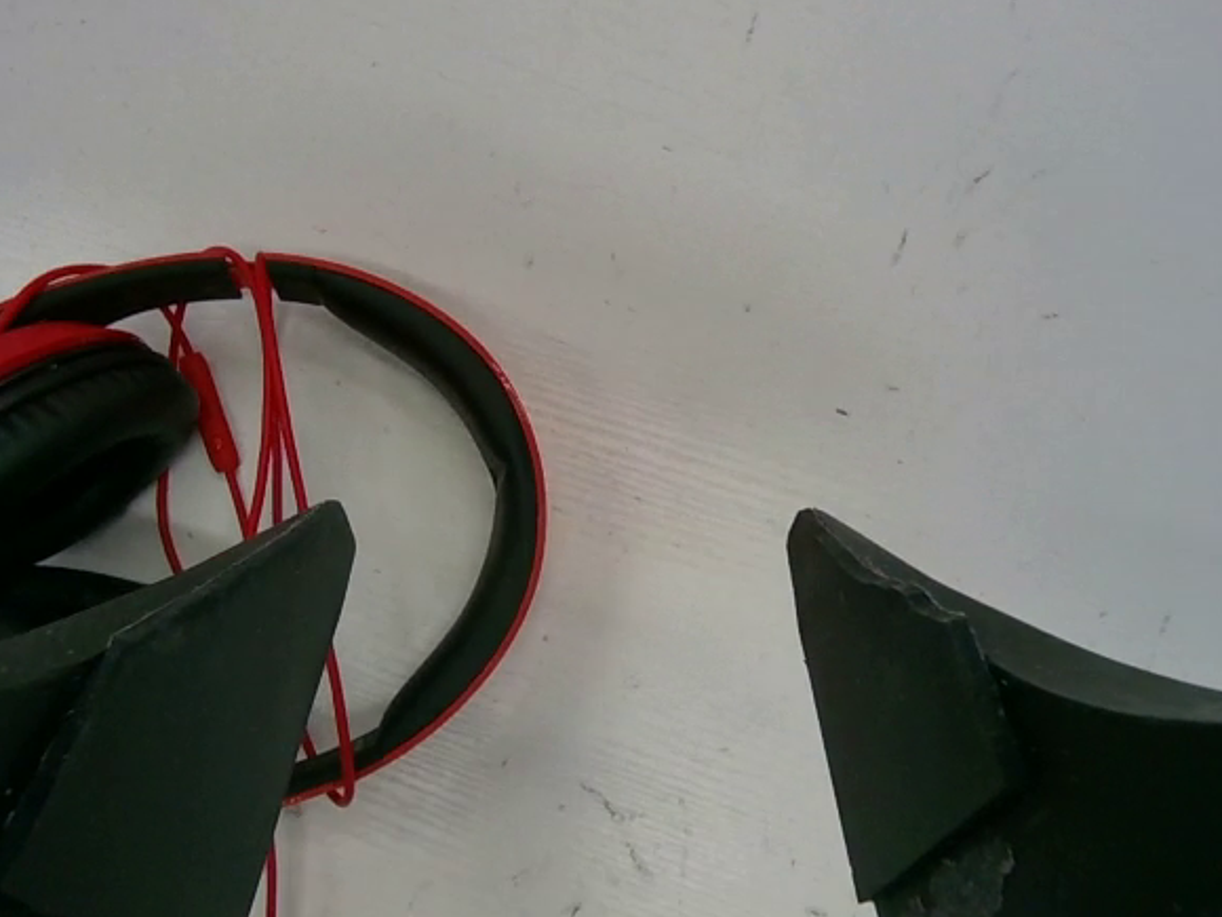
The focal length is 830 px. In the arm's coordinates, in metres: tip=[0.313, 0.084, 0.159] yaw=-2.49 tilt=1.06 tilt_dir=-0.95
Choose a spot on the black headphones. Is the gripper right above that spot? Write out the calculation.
Black headphones: pixel (57, 412)
Going straight down, the gripper lands at: (564, 550)
Error right in the image: about -0.134 m
Error up in the image: about 0.033 m
Image right, in the arm's axes = (cos(yaw), sin(yaw)) = (cos(-2.49), sin(-2.49)) = (-0.795, -0.606)
Image up, in the arm's axes = (-sin(yaw), cos(yaw)) = (0.606, -0.795)
Move = error right * image right + error up * image up = -0.134 * (-0.795, -0.606) + 0.033 * (0.606, -0.795) = (0.127, 0.055) m
Target = tip + move = (0.313, 0.084) + (0.127, 0.055) = (0.440, 0.139) m
Length of the move = sqrt(0.127^2 + 0.055^2) = 0.138 m
Lined up (within 0.02 m)? 0.138 >= 0.02, so no
